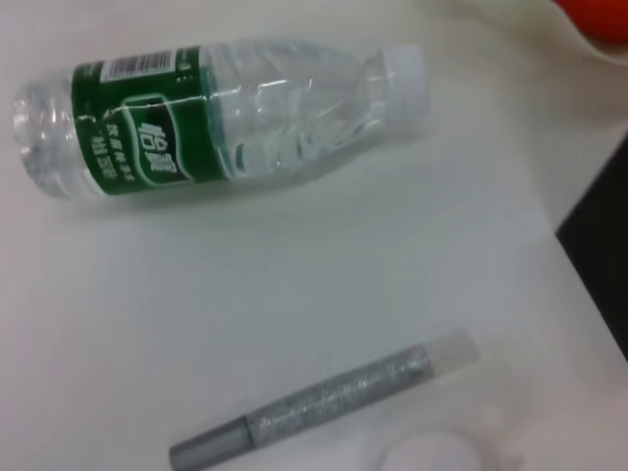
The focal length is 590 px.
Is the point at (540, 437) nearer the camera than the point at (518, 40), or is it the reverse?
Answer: the point at (540, 437)
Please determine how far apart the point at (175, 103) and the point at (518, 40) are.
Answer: 18.7 cm
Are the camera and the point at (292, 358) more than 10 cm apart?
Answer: yep
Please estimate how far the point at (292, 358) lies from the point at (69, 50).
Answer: 21.8 cm
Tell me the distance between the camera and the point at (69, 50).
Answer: 33.5 cm
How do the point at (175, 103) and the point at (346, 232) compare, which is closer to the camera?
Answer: the point at (175, 103)
